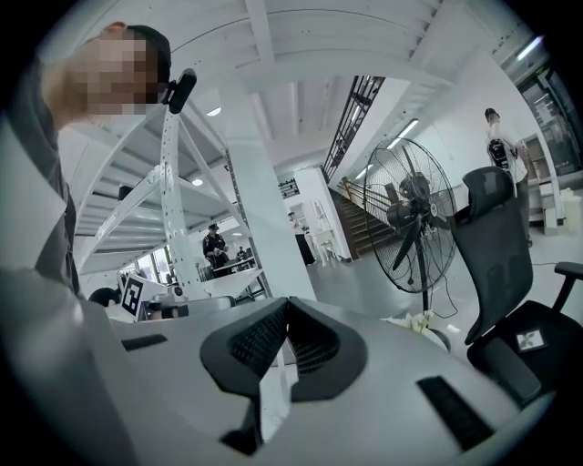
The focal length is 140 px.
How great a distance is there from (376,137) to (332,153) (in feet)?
9.20

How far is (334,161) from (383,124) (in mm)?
3161

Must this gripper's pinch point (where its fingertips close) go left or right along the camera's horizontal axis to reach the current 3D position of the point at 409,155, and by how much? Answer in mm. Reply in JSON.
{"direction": "right", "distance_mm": 600}

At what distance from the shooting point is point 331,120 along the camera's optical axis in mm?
6002

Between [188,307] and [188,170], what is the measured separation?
1.14 metres

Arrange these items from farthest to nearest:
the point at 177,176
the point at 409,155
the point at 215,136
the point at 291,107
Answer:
the point at 291,107 → the point at 215,136 → the point at 409,155 → the point at 177,176

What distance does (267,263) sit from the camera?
71.1 centimetres

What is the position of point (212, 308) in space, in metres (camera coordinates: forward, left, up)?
(0.147, 0.102, -0.101)

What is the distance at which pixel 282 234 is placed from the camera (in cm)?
73.0

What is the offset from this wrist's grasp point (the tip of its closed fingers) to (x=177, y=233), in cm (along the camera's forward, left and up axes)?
(16.6, 27.0, 4.5)

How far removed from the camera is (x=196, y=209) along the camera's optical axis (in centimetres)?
65.5

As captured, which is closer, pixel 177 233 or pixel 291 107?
pixel 177 233

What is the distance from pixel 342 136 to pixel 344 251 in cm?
376.8

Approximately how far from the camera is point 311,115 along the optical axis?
17.481ft

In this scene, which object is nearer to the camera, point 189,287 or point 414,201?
point 189,287

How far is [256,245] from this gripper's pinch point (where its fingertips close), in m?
0.64

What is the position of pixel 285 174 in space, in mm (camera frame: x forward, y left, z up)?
(6708, 350, 2860)

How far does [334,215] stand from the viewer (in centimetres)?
268.1

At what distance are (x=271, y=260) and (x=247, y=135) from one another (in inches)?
31.44

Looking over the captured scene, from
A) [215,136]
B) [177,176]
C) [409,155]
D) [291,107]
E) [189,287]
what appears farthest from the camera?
[291,107]

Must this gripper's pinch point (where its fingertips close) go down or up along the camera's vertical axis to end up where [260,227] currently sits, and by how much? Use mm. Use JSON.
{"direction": "up", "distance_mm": 64}

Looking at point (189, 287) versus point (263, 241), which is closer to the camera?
point (189, 287)

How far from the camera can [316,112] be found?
17.144 ft

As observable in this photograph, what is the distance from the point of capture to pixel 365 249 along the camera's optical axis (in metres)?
2.77

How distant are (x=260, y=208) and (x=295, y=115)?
255.72 inches

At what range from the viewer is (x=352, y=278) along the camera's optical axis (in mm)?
2018

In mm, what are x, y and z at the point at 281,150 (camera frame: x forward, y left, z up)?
(6401, 535, 4059)
